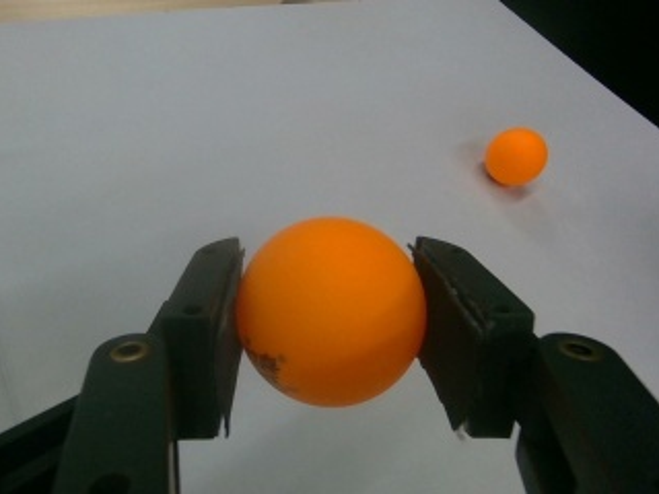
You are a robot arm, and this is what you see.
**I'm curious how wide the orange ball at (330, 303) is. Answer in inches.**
1.4 inches

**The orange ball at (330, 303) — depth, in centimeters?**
7.5 centimeters

